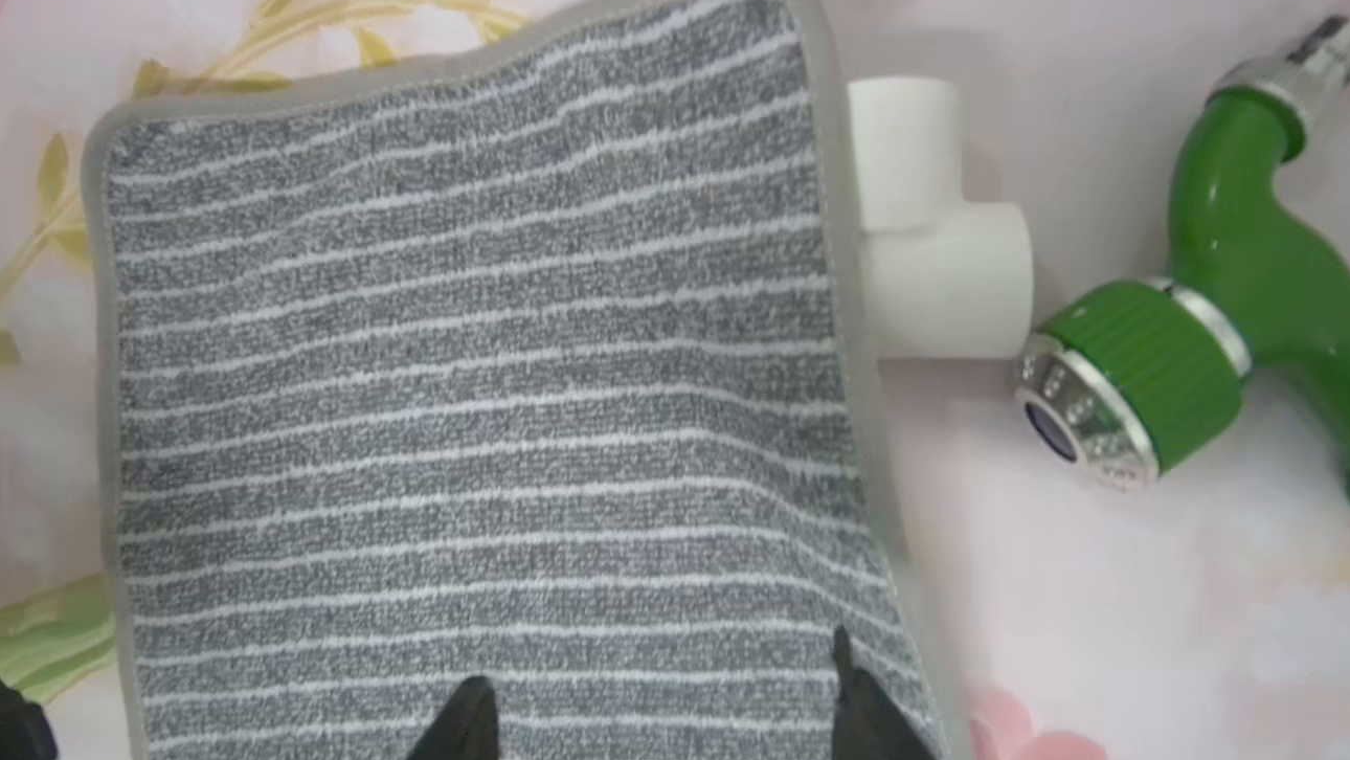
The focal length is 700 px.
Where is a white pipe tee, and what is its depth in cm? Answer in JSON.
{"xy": [926, 222], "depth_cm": 15.4}
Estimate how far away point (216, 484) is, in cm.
22.6
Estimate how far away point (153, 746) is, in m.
0.227
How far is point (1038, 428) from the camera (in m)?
0.168
